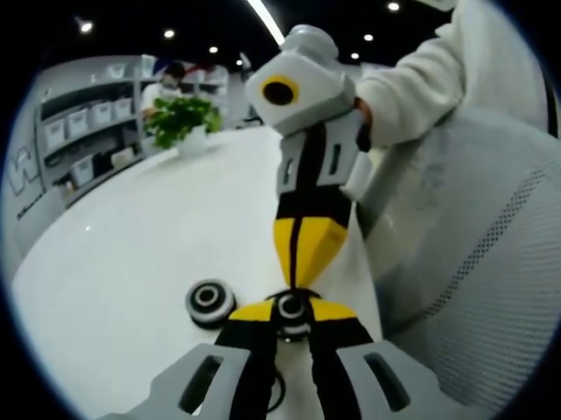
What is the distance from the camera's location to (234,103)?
12.552ft

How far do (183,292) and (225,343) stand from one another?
11.9 centimetres

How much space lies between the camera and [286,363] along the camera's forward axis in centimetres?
9.9

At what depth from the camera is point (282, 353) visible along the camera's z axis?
0.11m

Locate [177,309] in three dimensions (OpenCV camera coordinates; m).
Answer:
(-0.101, 0.087, 0.134)

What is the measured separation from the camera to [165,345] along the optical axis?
10.0cm

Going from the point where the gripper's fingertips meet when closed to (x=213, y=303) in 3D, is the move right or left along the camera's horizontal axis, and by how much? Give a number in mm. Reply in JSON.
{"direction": "left", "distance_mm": 59}

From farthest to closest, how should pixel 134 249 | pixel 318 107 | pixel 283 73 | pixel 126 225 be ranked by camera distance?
1. pixel 126 225
2. pixel 134 249
3. pixel 318 107
4. pixel 283 73

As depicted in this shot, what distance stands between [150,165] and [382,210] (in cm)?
97.5

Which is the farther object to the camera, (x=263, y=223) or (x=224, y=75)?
(x=224, y=75)

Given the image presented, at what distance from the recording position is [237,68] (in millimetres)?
3445

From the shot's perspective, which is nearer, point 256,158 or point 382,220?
point 382,220

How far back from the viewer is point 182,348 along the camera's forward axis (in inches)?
3.99

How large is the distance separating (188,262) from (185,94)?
12.266 feet

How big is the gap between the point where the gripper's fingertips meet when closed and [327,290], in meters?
0.05

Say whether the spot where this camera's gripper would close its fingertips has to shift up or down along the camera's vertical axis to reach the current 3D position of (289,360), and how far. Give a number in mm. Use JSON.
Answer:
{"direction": "down", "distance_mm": 44}

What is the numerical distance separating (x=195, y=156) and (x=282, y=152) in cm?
70.9

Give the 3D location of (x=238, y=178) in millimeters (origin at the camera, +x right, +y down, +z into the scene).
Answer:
(-109, -82, 407)

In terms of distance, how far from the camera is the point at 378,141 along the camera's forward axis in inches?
7.23

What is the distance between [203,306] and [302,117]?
16.7cm

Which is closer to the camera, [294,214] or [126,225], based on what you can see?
[294,214]

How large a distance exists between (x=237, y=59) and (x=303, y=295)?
529.0cm

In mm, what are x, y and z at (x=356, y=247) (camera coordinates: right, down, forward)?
(78, 37, 198)

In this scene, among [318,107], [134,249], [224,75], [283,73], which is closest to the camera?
[283,73]

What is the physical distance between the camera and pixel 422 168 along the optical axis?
0.565ft

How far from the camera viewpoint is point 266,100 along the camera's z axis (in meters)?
0.12

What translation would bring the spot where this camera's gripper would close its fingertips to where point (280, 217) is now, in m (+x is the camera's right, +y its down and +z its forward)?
(-0.008, -0.057, 0.023)
